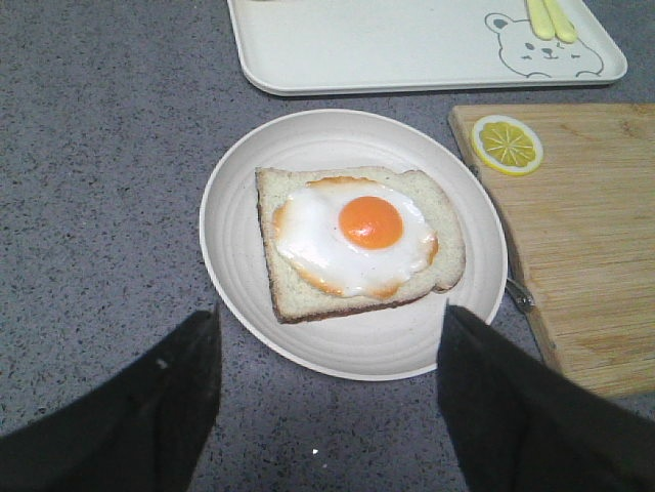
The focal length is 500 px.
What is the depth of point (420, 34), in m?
0.484
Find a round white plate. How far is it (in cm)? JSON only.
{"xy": [387, 343], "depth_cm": 30.5}
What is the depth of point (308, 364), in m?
0.274
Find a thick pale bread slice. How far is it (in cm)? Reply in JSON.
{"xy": [299, 301], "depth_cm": 29.4}
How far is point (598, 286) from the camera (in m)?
0.343
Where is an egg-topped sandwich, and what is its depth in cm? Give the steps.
Location: (360, 240)
Edge pixels: (264, 247), (456, 219)
Size in the image = √((456 − 264)² + (247 − 219)²) = 194 px
Real size ≈ 13.4 cm
Depth = focal length × real size ÷ size in the image = 500 × 13.4 ÷ 194 = 34.5 cm
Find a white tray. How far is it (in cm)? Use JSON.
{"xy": [301, 46], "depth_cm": 44.3}
